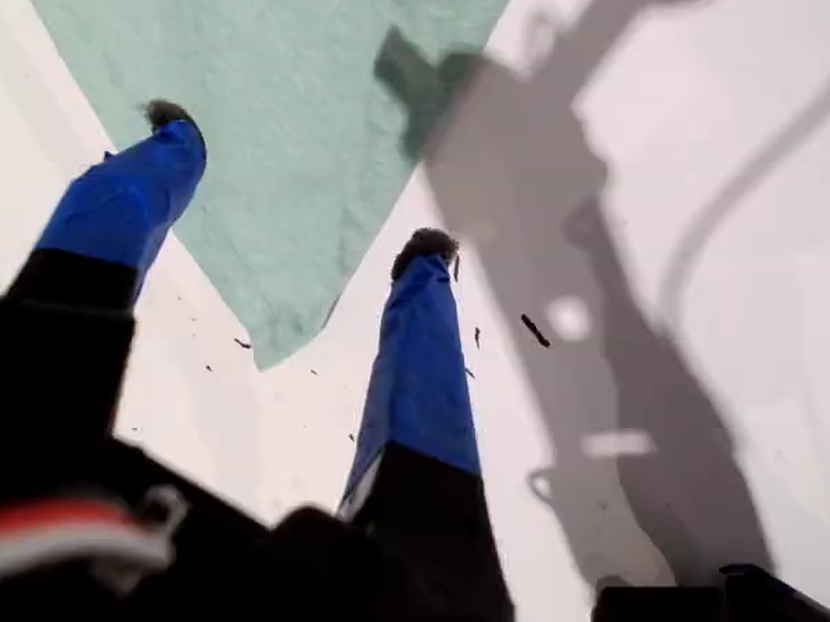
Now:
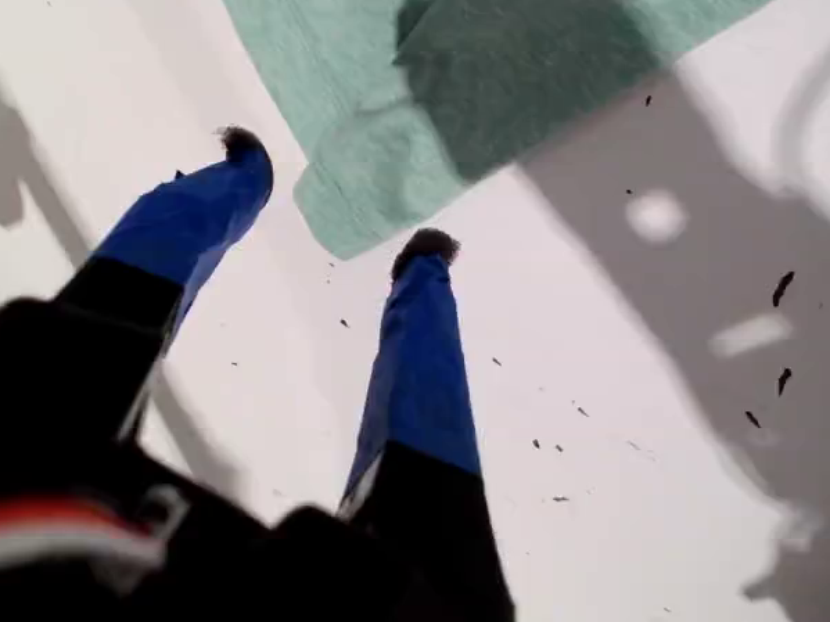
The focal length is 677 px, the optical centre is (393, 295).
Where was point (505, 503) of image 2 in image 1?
[335, 483]
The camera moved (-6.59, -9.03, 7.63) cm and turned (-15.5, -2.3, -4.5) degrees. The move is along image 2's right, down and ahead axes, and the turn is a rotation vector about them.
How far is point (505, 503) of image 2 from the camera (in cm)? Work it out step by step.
Same point in image 1: (335, 483)
Lens distortion: small
Without the rotation = (335, 483) rotated by (15.5, 2.3, 4.5) degrees = (357, 291)
Disparity in y = 291 − 503 = -212 px
Pixels from centre = 291 − 295 = -4 px
Depth = (focal length × move down − pixels from centre × move ahead) ÷ disparity = (677 × (-9.03) − (-4) × 7.63) ÷ (-212) = (-6113.31 − (-30.52)) ÷ (-212) = -6082.79 ÷ (-212) = 28.7 cm
